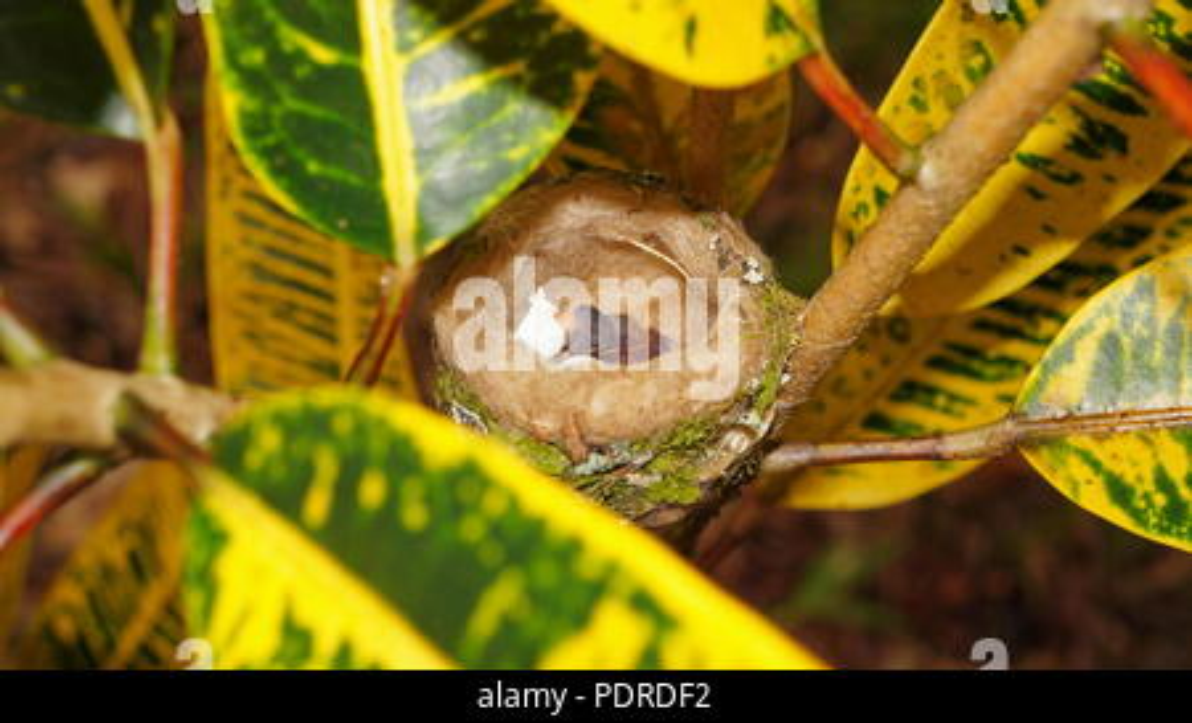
Tell me the width of the plant stem at pixel (x=162, y=247) in the real world. ~0.4 centimeters
I'm about to grab the thin twig at pixel (x=859, y=115). How wide is it? ~0.3 centimeters
Actual length of the thin twig at pixel (x=859, y=115), please. ~1.8 centimeters
Which sits closer to the camera, the plant stem at pixel (x=162, y=247) or the croton leaf at pixel (x=430, y=557), in this frame? The croton leaf
